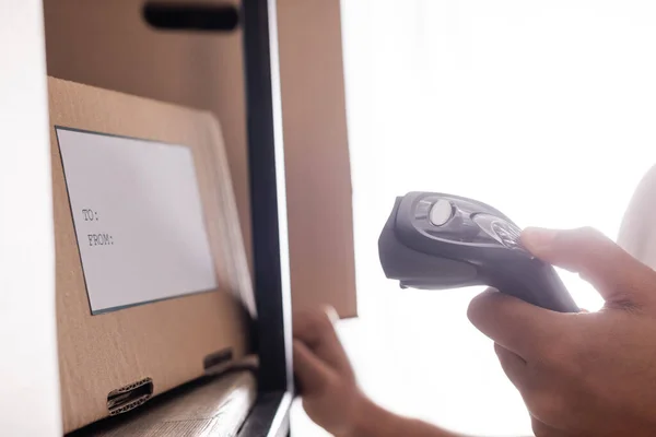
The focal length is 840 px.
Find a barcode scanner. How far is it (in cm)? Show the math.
Pixel: (464, 251)
Opposite edges: (387, 223), (577, 308)
Apparent size = sqrt((577 - 387)**2 + (308 - 223)**2) = 208 px
Physical size ~ 11.7 cm
Depth = focal length * physical size / apparent size = 840 * 11.7 / 208 = 47.2 cm
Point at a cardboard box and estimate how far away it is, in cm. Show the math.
Pixel: (163, 323)
Opposite edges: (140, 402), (147, 101)
Apparent size = sqrt((147 - 140)**2 + (402 - 101)**2) = 301 px
Physical size ~ 19.3 cm
Depth = focal length * physical size / apparent size = 840 * 19.3 / 301 = 53.9 cm
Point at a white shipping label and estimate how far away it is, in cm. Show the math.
Pixel: (135, 219)
Opposite edges: (100, 133), (170, 297)
Apparent size = sqrt((170 - 100)**2 + (297 - 133)**2) = 178 px
Physical size ~ 11.4 cm
Depth = focal length * physical size / apparent size = 840 * 11.4 / 178 = 53.8 cm
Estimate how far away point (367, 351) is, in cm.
70.5
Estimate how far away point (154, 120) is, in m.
0.589
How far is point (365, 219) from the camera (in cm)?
69.4
